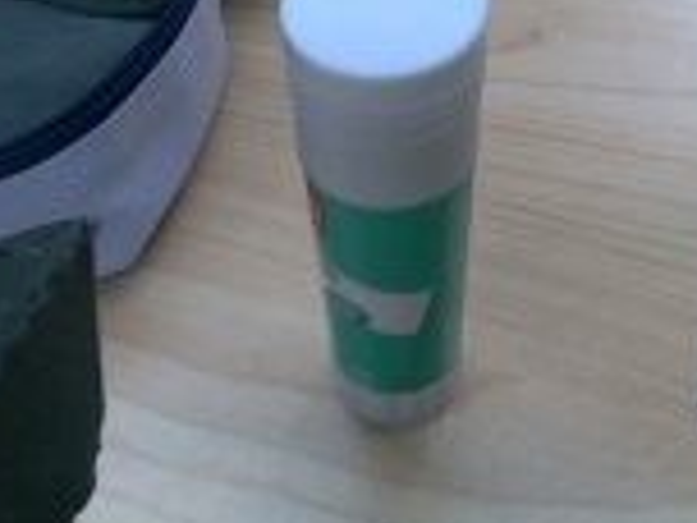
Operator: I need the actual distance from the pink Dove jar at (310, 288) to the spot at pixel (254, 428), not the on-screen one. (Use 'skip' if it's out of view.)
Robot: skip
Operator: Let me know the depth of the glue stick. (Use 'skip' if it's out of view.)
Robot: approximately 0.133 m
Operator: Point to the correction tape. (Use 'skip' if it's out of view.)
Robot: skip
